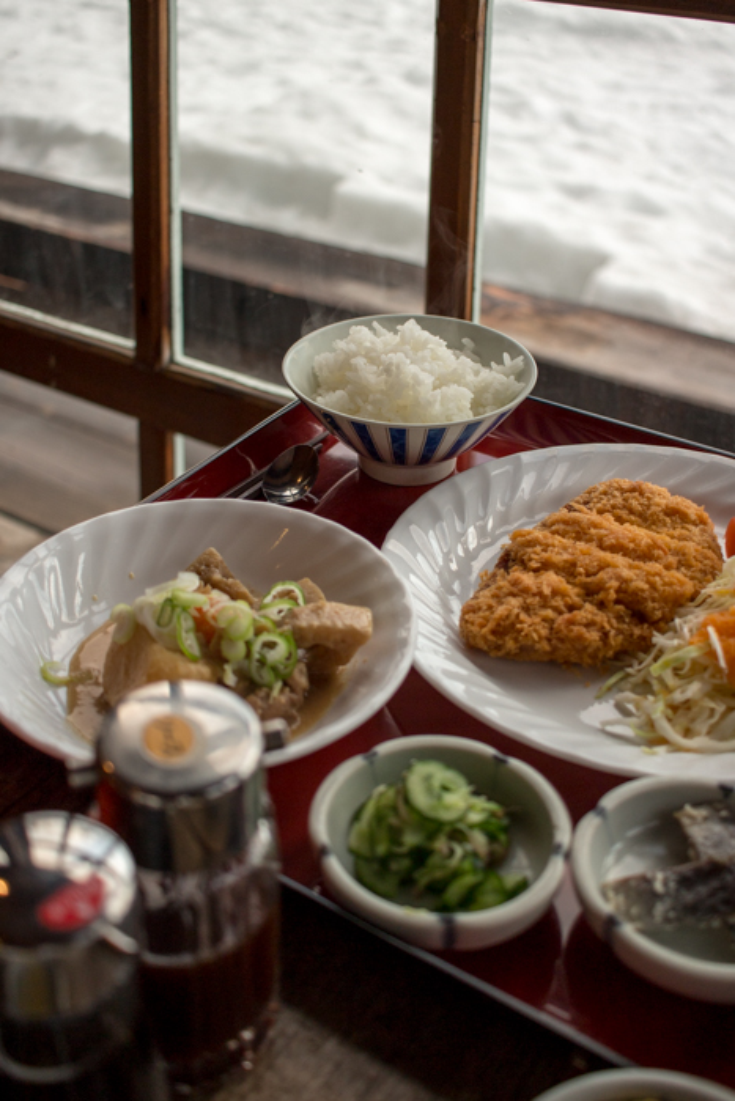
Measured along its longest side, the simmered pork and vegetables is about 0.135 m.
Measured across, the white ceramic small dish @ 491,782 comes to 0.092 m.
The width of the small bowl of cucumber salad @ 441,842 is 0.091 m.
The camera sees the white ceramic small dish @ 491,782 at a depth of 0.535 m.
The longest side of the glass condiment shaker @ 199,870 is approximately 0.124 m.
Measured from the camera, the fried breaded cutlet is 0.691 m away.
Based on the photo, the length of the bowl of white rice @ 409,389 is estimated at 0.127 m.
